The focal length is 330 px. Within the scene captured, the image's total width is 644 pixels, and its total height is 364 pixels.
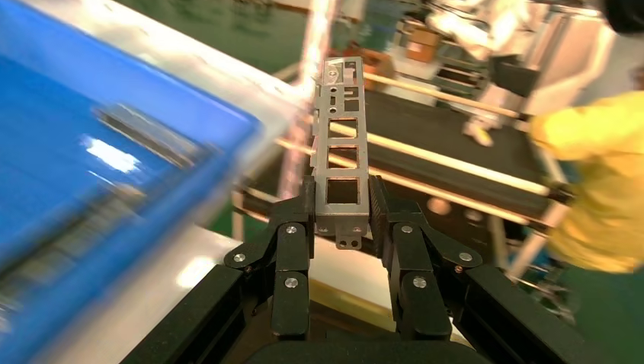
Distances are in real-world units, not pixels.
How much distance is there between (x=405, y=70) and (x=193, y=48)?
9.925 feet

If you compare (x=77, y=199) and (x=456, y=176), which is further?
(x=456, y=176)

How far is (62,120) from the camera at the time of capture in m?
0.345

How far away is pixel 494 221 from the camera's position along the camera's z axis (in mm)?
1533

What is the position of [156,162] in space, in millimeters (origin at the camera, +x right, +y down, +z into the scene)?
(-170, -20, 340)

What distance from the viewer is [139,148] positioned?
0.348 meters

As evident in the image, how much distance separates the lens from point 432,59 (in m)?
3.702

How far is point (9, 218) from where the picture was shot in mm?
250

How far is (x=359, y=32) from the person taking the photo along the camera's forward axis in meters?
5.287

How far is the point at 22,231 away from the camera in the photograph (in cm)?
24.5

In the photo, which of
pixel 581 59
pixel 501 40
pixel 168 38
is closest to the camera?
pixel 168 38

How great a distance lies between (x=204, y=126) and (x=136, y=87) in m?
0.091

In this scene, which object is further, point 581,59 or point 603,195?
point 581,59

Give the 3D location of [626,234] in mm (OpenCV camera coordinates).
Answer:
(1107, 190, 1188)

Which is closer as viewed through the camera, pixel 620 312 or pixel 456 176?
pixel 456 176

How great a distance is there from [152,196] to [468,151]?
3.849ft

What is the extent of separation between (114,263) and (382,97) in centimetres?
156.6

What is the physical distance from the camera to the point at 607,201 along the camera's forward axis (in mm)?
1168

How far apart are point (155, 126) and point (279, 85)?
0.871 feet

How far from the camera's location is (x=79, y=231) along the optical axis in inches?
9.91

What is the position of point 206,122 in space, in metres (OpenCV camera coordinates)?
(-0.129, -0.066, 0.369)

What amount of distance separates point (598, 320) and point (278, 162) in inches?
75.40

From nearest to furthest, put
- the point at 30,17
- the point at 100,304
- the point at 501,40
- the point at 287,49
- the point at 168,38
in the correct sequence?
the point at 100,304
the point at 30,17
the point at 168,38
the point at 501,40
the point at 287,49
